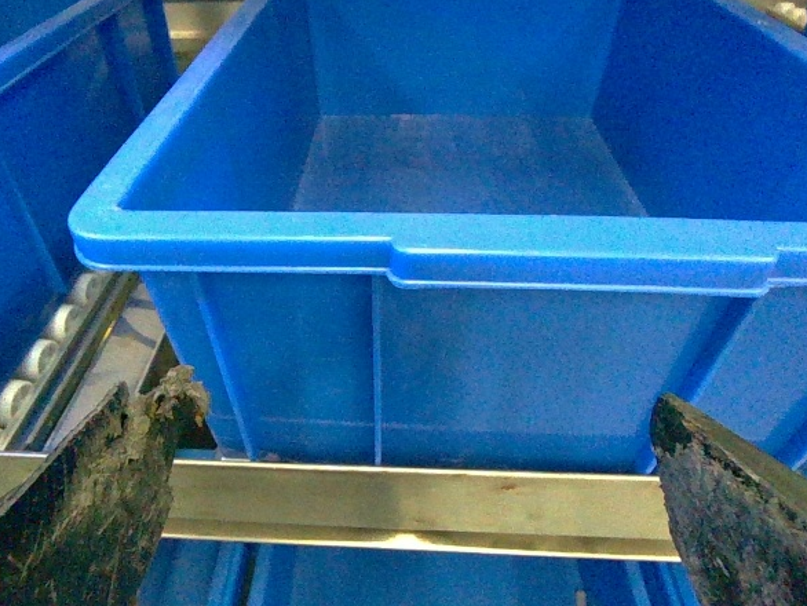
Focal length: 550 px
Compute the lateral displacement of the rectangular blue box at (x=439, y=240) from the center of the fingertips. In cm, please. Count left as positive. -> -1.4
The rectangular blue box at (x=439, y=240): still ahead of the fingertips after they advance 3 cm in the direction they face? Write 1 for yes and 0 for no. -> 1
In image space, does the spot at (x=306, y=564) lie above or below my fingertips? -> below
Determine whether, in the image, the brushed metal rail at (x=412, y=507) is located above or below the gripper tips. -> below
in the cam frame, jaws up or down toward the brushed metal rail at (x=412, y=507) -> down
